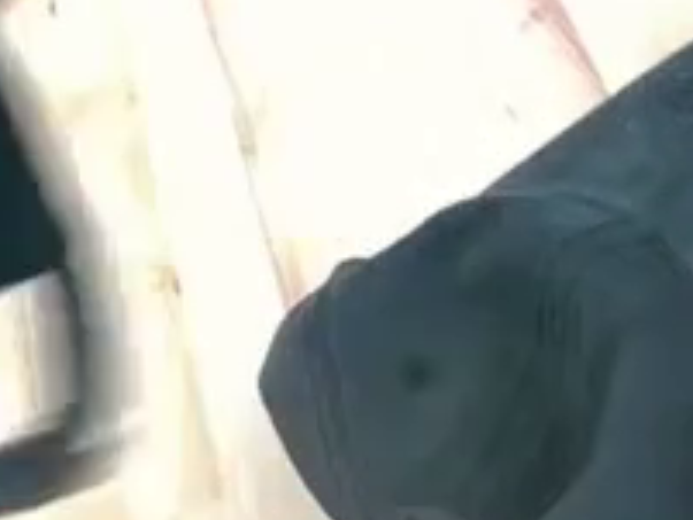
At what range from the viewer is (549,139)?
422 mm

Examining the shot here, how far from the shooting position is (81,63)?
1.957 feet

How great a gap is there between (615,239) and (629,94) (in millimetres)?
64

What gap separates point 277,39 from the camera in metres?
0.519

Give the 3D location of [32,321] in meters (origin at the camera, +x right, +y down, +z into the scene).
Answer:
(-0.155, 0.030, 0.541)

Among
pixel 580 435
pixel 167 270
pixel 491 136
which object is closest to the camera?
pixel 580 435

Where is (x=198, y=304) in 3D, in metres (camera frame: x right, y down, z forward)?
(-0.064, 0.019, 0.484)

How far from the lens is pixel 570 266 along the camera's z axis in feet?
1.094

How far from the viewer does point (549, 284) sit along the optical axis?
33.2 cm

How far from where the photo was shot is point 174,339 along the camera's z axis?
1.587ft

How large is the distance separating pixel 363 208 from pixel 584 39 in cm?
9.7

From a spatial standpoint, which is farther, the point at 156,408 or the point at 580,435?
the point at 156,408

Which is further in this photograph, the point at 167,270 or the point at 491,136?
the point at 167,270

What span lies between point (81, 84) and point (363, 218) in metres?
0.215

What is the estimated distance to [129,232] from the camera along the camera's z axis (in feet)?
1.723

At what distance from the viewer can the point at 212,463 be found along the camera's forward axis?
446 mm

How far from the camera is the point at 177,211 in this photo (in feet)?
1.680

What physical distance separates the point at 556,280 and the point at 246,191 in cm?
19.4

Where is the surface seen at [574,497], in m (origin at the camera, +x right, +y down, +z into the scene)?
(0.055, 0.060, 0.295)

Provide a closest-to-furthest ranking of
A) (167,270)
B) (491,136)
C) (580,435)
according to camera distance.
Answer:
(580,435), (491,136), (167,270)

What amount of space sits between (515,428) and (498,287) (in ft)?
0.151

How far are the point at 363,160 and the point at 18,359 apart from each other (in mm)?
202

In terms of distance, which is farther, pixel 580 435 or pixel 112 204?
pixel 112 204
